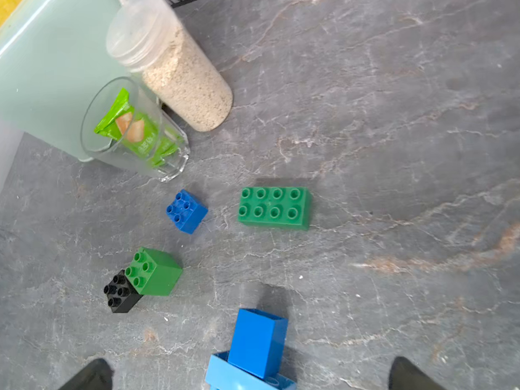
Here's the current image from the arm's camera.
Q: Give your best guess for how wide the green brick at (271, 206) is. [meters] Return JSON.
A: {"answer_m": 0.033}
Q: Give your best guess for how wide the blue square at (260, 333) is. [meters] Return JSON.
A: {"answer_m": 0.040}
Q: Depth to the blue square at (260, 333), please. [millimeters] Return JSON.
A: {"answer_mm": 214}
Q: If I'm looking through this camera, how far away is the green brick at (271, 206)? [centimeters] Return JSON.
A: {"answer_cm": 25.2}
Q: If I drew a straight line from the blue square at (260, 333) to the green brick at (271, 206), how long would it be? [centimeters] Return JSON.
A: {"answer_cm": 9.8}
